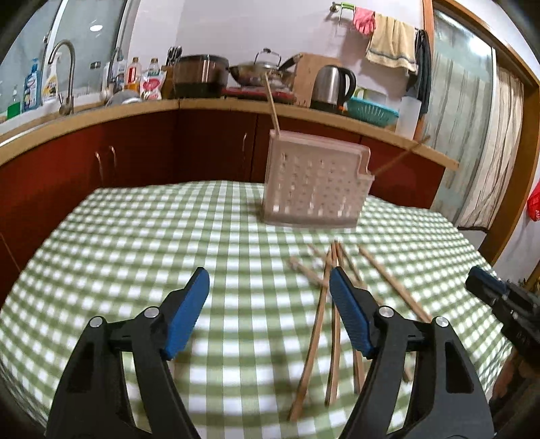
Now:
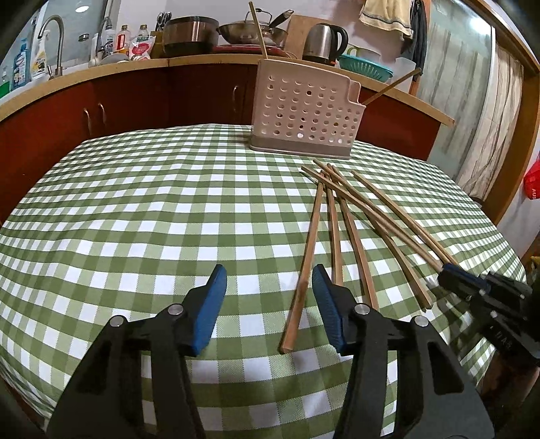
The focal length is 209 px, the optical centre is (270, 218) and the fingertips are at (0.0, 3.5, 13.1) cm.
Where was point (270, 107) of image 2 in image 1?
[283, 184]
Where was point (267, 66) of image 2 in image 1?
[279, 144]
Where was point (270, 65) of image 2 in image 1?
[282, 143]
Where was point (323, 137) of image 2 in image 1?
[332, 211]
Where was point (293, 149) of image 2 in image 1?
[303, 222]
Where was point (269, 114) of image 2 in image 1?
[282, 190]
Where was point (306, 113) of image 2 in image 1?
[316, 189]
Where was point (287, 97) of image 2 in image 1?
[298, 174]
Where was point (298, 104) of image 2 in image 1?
[309, 180]
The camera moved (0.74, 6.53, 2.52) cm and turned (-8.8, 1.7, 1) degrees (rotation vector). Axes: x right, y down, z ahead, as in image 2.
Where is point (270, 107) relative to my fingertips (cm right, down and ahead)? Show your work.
In image 1: (283, 184)
Lens distortion: too large to triangulate
Depth by eye ~ 27.4 cm
Right of the camera ~ 0.1 cm
Down from the camera ~ -16.2 cm
Offset = (right, down, depth) - fingertips = (0.1, -16.2, 27.4) - (0.0, 3.5, 13.1) = (0.1, -19.7, 14.3) cm
Between the fingers? no
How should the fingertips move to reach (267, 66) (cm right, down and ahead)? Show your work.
In image 1: (279, 144)
Lens distortion: too large to triangulate
Depth by eye ~ 23.1 cm
Right of the camera ~ -0.4 cm
Down from the camera ~ -21.0 cm
Offset = (right, down, depth) - fingertips = (-0.4, -21.0, 23.1) - (0.0, 3.5, 13.1) = (-0.4, -24.5, 10.0) cm
Between the fingers? no
